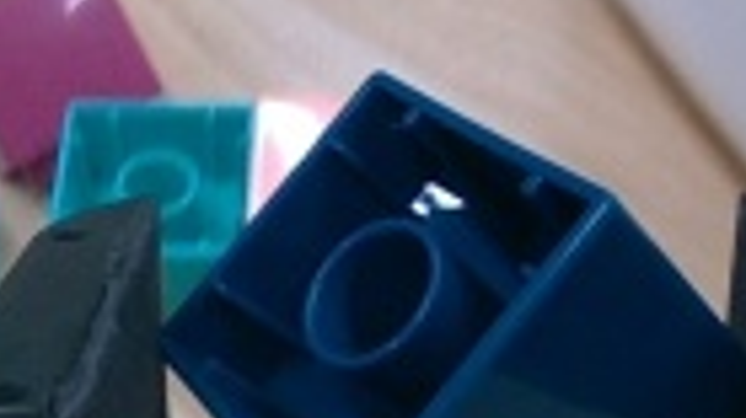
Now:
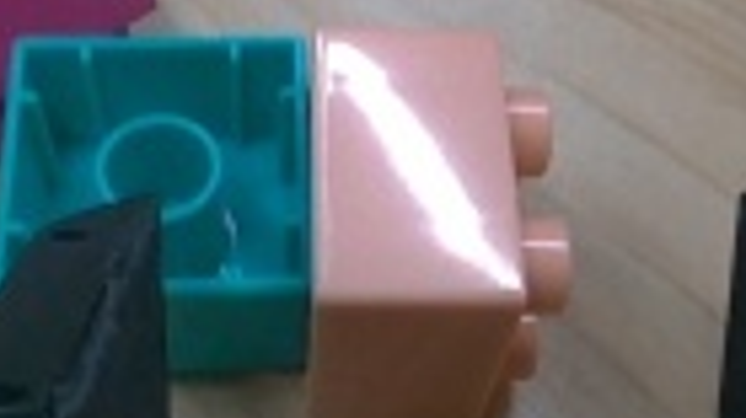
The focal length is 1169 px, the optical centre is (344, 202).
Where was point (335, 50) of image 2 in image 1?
[269, 109]
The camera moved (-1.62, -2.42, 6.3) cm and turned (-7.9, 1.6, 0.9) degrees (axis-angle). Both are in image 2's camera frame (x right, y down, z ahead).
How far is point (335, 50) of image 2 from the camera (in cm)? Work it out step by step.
Same point in image 1: (269, 109)
Lens distortion: small
Without the rotation = (269, 109) rotated by (7.9, -1.6, -0.9) degrees = (231, -55)
Disparity in y = -55 - 50 = -105 px
Pixels from centre = -55 - 202 = -257 px
Depth = (focal length * move down - pixels from centre * move ahead) / disparity = (1169 * (-2.42) - (-257) * 6.3) / (-105) = (-2828.98 - (-1619.1)) / (-105) = -1209.88 / (-105) = 11.5 cm
